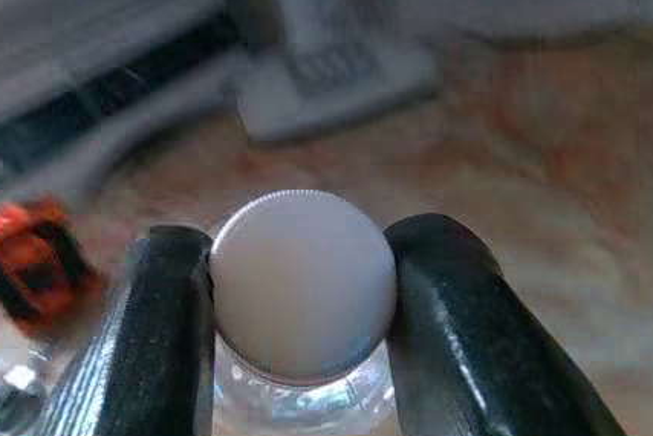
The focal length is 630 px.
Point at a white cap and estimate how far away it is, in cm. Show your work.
Pixel: (303, 276)
Opposite edges: (292, 190), (316, 383)
Apparent size = sqrt((316 - 292)^2 + (383 - 190)^2) = 194 px
True size ≈ 2.9 cm
Depth = focal length * true size / apparent size = 630 * 2.9 / 194 = 9.4 cm
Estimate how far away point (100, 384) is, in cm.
6.3
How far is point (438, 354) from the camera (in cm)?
7.2
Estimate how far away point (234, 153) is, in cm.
71.7
